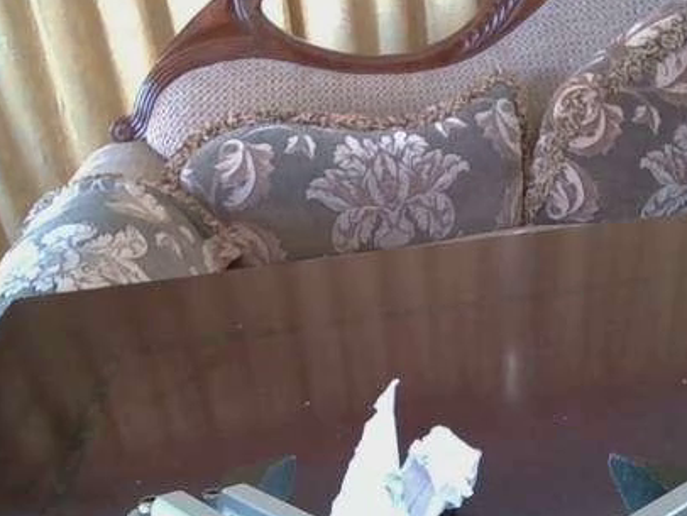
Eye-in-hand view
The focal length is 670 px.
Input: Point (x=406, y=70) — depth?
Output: ~1484 millimeters
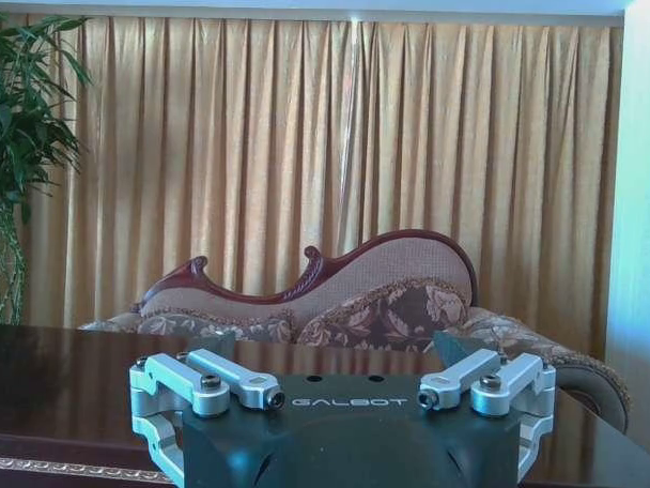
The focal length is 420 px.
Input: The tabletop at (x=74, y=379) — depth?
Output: ~636 millimeters
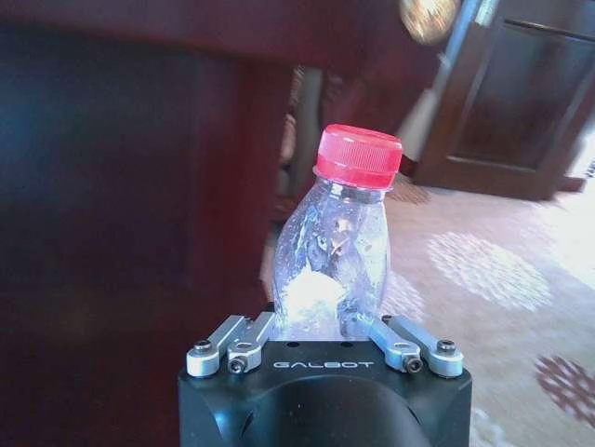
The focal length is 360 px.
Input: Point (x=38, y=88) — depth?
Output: ~550 millimeters
